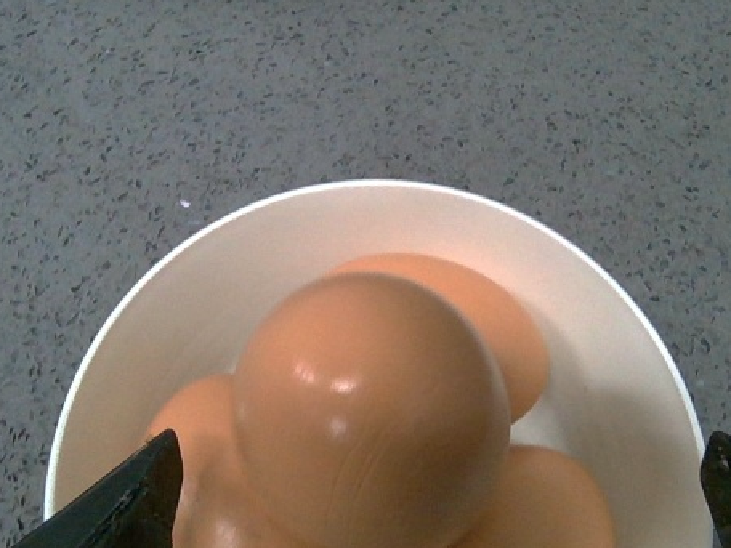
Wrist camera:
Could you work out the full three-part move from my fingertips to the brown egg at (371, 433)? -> Left 0.3 inches, up 0.6 inches, back 0.6 inches.
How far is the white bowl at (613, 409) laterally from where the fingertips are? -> Right 1.5 inches.
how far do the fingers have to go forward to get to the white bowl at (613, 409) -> 0.9 inches.
